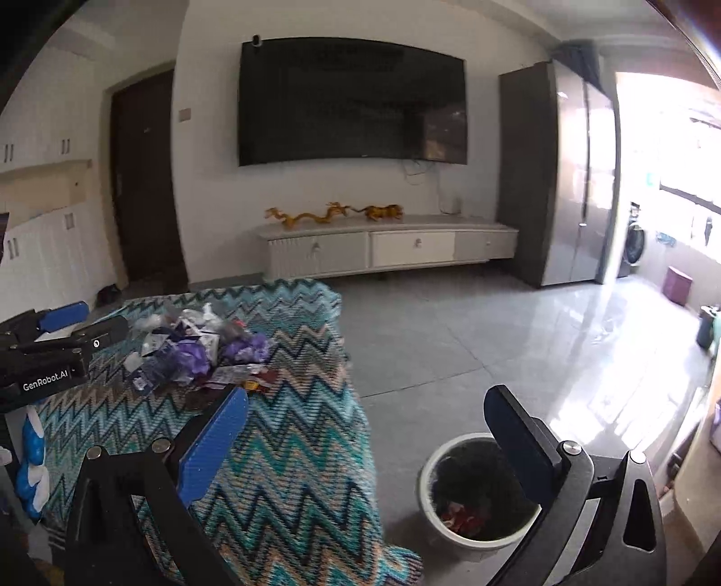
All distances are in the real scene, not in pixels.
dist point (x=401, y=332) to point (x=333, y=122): 1.33 m
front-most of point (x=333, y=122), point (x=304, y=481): Point (x=304, y=481)
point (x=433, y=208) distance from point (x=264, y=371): 1.89 m
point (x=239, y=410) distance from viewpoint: 0.10 m
